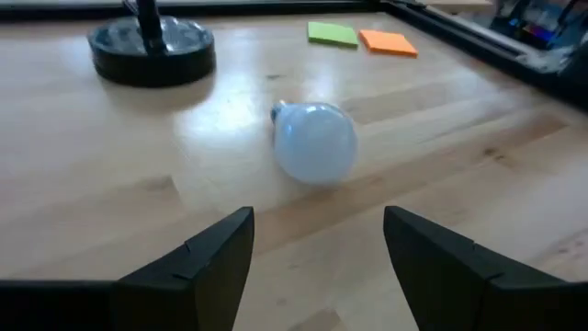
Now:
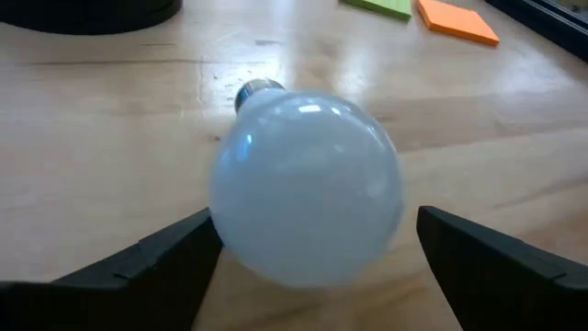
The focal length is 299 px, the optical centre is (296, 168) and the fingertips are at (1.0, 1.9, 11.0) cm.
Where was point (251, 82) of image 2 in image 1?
[275, 103]
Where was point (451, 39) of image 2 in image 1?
[386, 56]
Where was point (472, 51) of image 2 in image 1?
[401, 61]
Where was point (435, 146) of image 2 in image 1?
[382, 119]
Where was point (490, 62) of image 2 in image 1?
[413, 68]
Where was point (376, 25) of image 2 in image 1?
[337, 54]
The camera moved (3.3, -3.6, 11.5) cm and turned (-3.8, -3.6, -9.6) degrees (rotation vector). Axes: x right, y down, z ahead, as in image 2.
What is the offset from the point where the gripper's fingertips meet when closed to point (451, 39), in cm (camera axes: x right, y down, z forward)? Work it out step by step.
In image 1: (386, 56)
Lens distortion: small
Corrected for the turn = (386, 56) rotated by (3.8, 3.6, 9.6) degrees = (430, 49)
Shift in x = 430 - 451 = -21 px
Pixels from centre = 430 - 296 = 134 px
Depth = (focal length × move right - pixels from centre × move ahead) / shift = (299 × 3.3 - 134 × 11.5) / (-21) = (986.7 - 1541) / (-21) = -554.3 / (-21) = 26.4 cm
Right of the camera ≈ 14.0 cm
Down from the camera ≈ -11.4 cm
Offset = (right, down, depth) - fingertips = (14.0, -11.4, 26.4) - (1.0, 1.9, 11.0) = (13.0, -13.3, 15.4) cm
Between the fingers? no
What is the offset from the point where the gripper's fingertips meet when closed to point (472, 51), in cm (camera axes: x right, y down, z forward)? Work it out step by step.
In image 1: (401, 61)
Lens distortion: small
Corrected for the turn = (401, 61) rotated by (3.8, 3.6, 9.6) degrees = (445, 57)
Shift in x = 445 - 472 = -27 px
Pixels from centre = 445 - 296 = 149 px
Depth = (focal length × move right - pixels from centre × move ahead) / shift = (299 × 3.3 - 149 × 11.5) / (-27) = (986.7 - 1713.5) / (-27) = -726.8 / (-27) = 26.9 cm
Right of the camera ≈ 16.2 cm
Down from the camera ≈ -10.6 cm
Offset = (right, down, depth) - fingertips = (16.2, -10.6, 26.9) - (1.0, 1.9, 11.0) = (15.2, -12.5, 15.9) cm
Between the fingers? no
